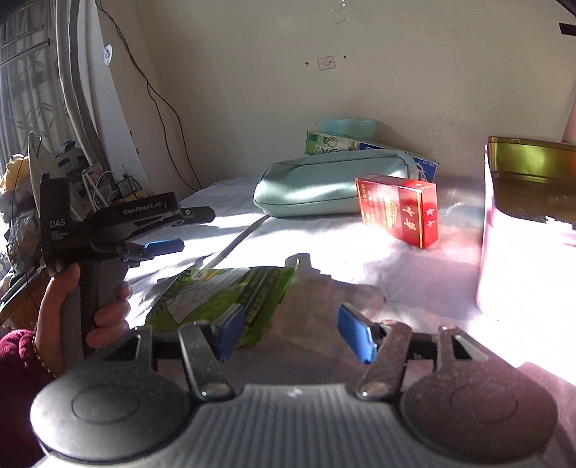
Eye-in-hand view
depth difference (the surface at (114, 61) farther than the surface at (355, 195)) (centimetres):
21.8
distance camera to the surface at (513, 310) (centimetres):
12.1
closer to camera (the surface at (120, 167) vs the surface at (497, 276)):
surface at (497, 276)
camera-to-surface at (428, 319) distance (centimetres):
15.8
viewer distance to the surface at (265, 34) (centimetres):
40.1
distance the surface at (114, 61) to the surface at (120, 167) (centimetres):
40.5
